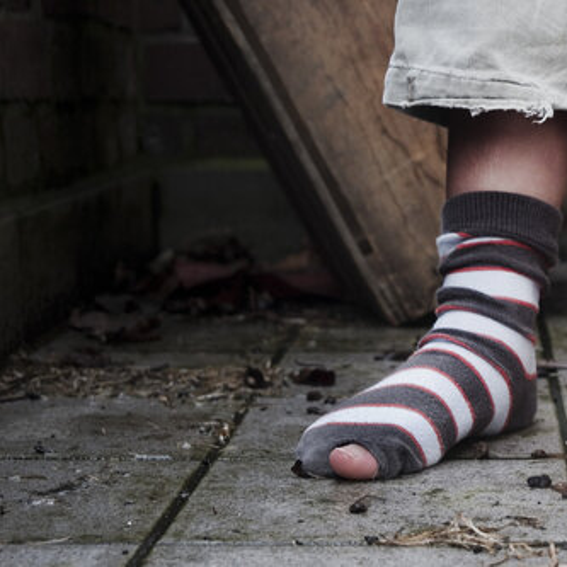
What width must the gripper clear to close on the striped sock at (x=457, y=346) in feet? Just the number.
0.3
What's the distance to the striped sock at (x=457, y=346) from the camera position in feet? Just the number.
4.4
